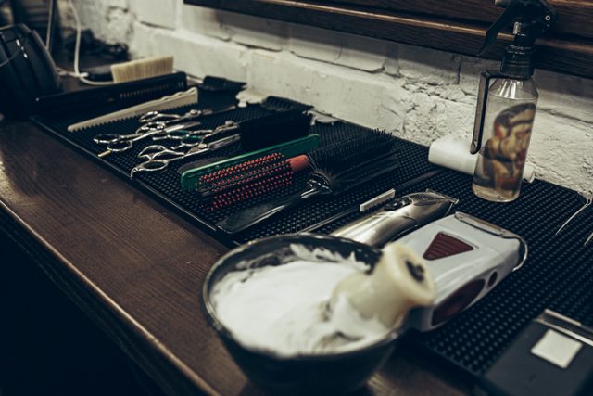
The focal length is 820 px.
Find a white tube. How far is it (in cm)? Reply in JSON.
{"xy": [461, 156], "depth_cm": 80.7}
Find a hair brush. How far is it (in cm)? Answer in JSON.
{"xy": [327, 175], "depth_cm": 75.3}
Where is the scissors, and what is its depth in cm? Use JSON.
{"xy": [171, 156], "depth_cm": 84.6}
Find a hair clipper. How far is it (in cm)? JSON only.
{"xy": [397, 218], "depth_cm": 69.1}
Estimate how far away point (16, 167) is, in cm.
83.7
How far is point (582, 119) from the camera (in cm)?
77.5
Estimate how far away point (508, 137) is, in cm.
71.8
